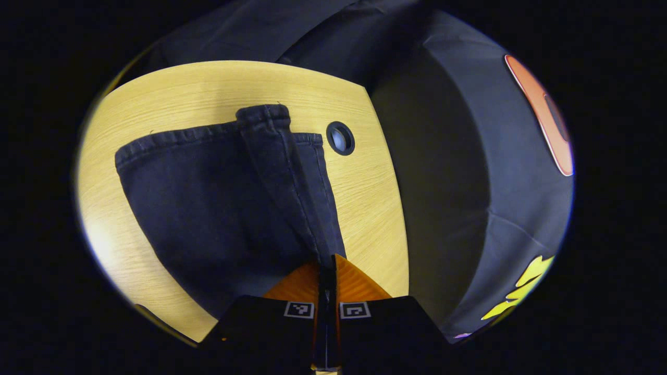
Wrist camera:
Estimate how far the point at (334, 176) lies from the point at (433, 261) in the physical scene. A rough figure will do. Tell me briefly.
From the point at (433, 261) to the point at (334, 176) it is 29 centimeters.
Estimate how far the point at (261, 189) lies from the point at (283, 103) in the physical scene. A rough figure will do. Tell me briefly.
From the point at (283, 103) to the point at (261, 189) it is 12 centimeters.
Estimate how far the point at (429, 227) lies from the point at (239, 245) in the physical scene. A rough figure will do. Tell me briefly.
From the point at (239, 245) to the point at (429, 227) it is 31 centimeters.
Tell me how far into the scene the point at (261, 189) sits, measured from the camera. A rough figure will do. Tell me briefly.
The point at (261, 189) appears at a camera distance of 14 centimeters.
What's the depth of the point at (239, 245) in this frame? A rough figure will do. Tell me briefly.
Looking through the camera, the point at (239, 245) is about 12 centimeters away.
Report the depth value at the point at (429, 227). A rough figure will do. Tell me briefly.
Seen from the camera, the point at (429, 227) lies at a depth of 28 centimeters.
